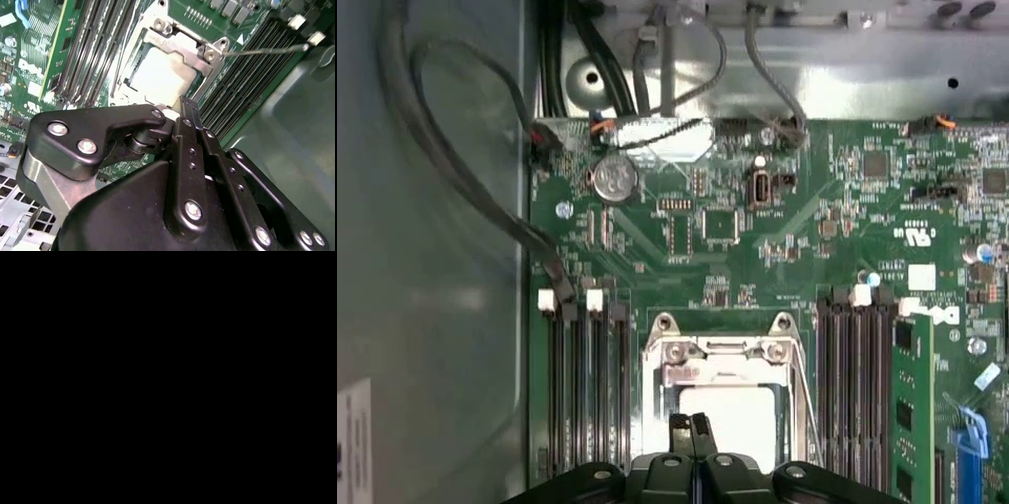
Which sits closer to the camera, the spot at pixel x=445, y=479 or the thin silvery cpu cover near x=726, y=358, in this frame? Answer: The spot at pixel x=445, y=479.
Which sits closer to the camera, the spot at pixel x=702, y=403 or the spot at pixel x=465, y=22, in this frame? Answer: The spot at pixel x=465, y=22.
So how far away from us is the green motherboard near x=757, y=242 in this picture (cm)? Answer: 19 cm.
